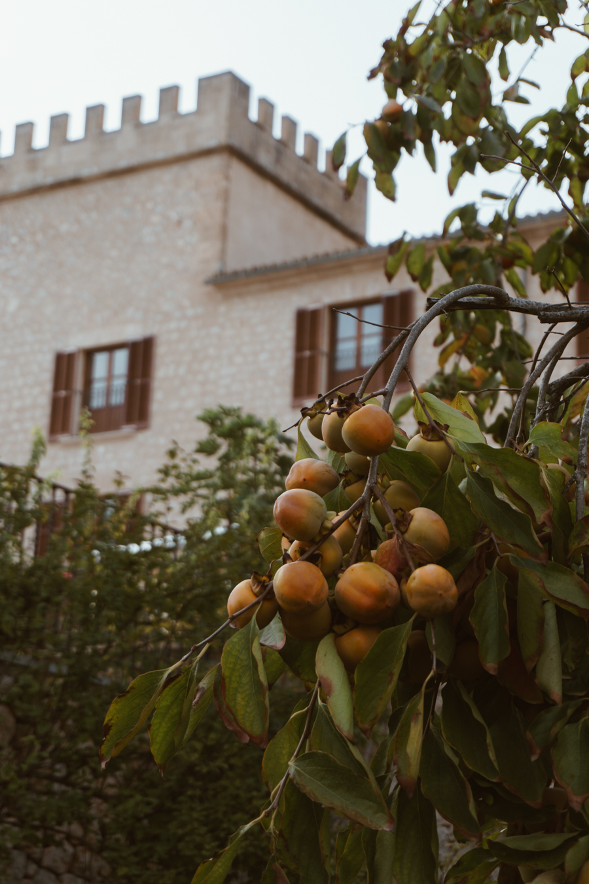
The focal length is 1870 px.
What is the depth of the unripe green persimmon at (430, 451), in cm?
238.4
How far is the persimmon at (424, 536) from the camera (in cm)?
226.7
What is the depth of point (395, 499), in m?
2.358
